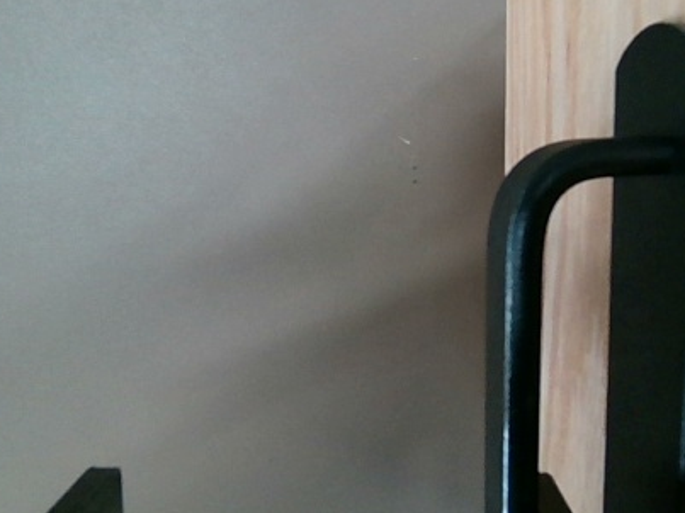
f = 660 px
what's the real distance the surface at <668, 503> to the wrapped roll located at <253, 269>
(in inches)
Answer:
no wrapped roll in view
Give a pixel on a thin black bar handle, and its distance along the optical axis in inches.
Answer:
<512, 381>, 4.8 inches
